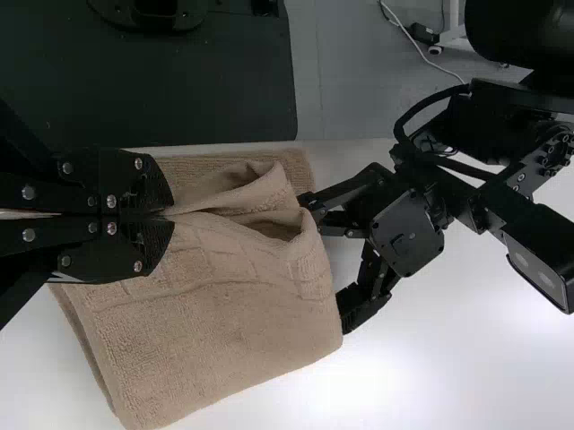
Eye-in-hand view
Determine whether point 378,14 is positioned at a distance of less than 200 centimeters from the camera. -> yep
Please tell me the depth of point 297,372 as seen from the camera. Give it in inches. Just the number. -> 13.9
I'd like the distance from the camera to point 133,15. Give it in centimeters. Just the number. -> 64.8
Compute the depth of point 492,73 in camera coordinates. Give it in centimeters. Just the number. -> 153.4
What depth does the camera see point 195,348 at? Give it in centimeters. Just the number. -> 27.1
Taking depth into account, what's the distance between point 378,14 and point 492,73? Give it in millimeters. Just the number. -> 631
